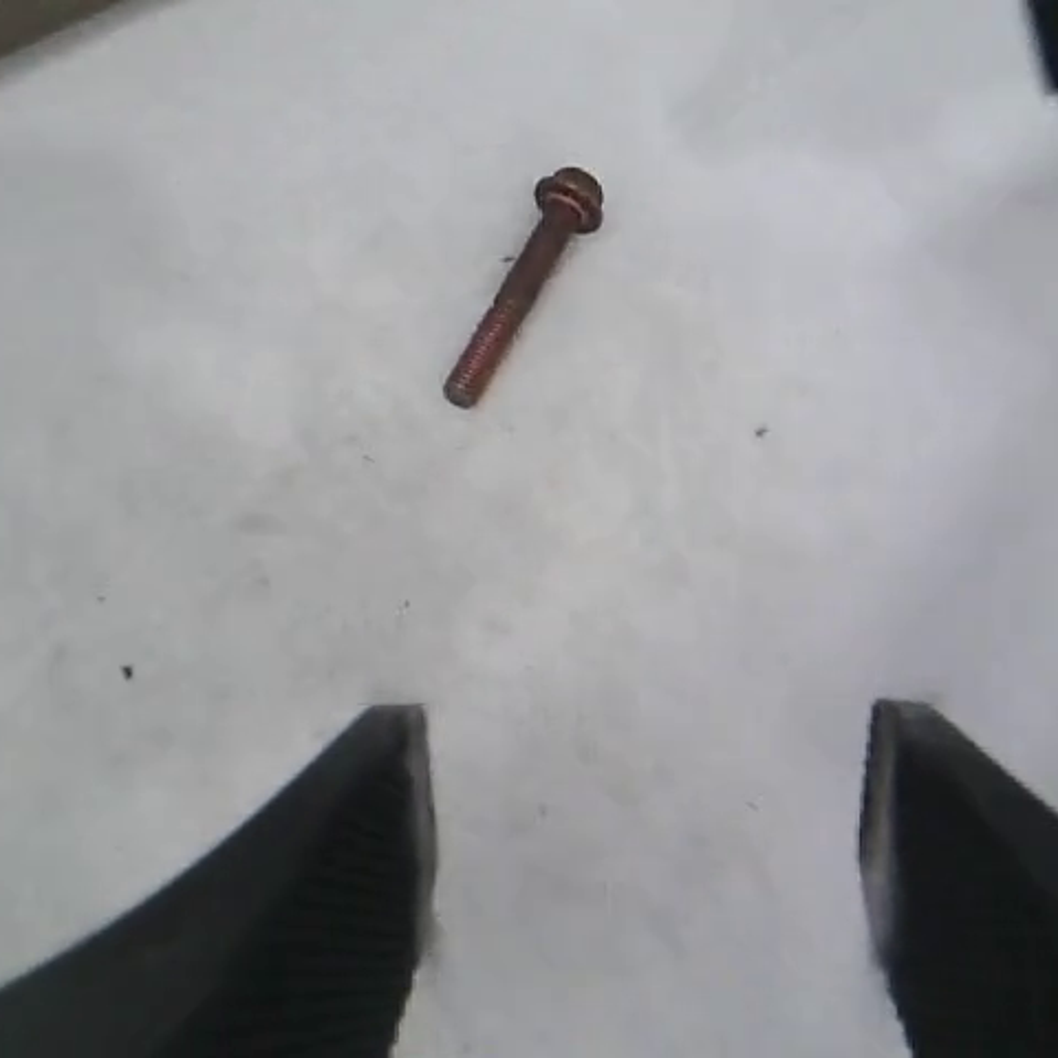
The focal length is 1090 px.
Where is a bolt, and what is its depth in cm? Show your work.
Location: (523, 287)
Edges: (477, 402), (584, 170)
Size in the image = sqrt((584 - 477)**2 + (402 - 170)**2) = 255 px
Physical size ~ 8.0 cm
Distance from the camera = focal length * physical size / size in the image = 1090 * 8.0 / 255 = 34.2 cm
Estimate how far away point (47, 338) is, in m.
0.276
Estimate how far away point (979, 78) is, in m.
0.470
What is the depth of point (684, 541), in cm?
32.7
